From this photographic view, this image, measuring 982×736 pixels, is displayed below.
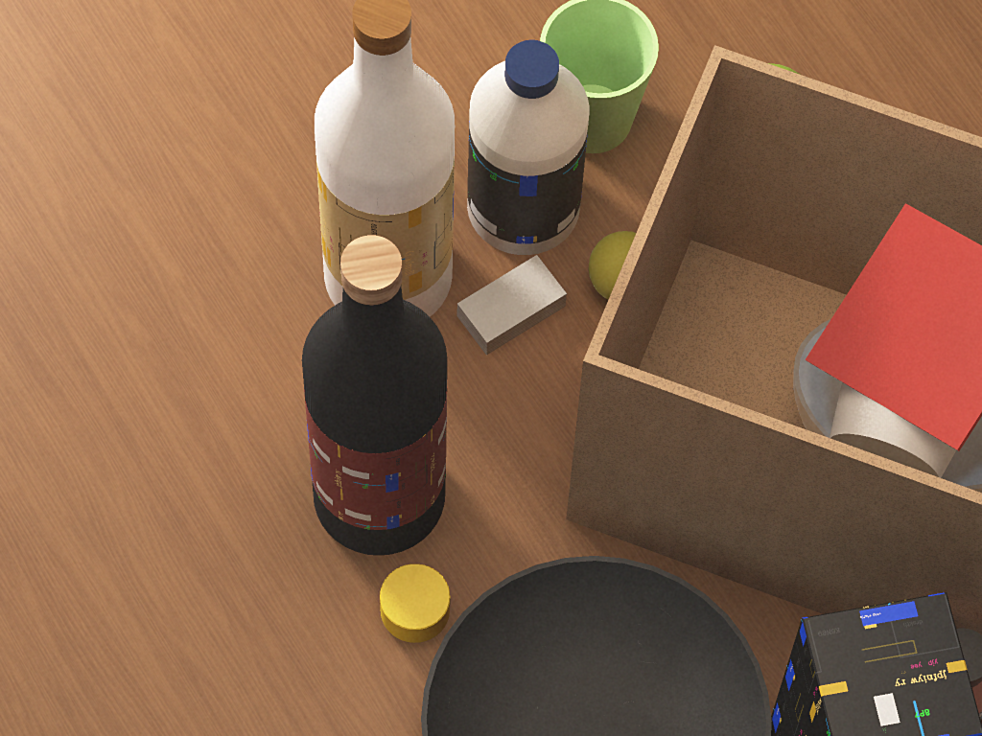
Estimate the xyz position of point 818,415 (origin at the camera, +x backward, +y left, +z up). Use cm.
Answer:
(-182.9, -18.6, -2.7)

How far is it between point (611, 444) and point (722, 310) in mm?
202

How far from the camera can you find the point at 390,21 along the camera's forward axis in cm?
163.5

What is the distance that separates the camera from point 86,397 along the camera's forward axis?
6.150ft

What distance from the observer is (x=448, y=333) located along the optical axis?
6.219ft

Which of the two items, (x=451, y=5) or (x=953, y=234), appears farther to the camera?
(x=451, y=5)

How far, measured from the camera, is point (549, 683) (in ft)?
5.915

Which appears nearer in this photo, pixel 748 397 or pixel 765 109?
pixel 765 109

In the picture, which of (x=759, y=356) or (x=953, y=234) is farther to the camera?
(x=759, y=356)

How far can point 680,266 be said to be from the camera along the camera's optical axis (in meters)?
1.913

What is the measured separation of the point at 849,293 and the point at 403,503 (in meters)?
0.270

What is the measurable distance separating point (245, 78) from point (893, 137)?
1.435 feet

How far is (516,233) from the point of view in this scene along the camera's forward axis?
1892 mm

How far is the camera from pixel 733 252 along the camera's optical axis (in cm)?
191.4

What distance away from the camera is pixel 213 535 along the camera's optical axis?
1841mm

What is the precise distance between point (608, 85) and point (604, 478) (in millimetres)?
297

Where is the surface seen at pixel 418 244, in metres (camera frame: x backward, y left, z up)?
(-1.803, 0.040, 0.069)

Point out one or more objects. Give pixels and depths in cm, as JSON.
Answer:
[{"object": "tile", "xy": [914, 329], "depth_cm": 170.6}, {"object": "bottle", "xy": [387, 157], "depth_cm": 171.4}]
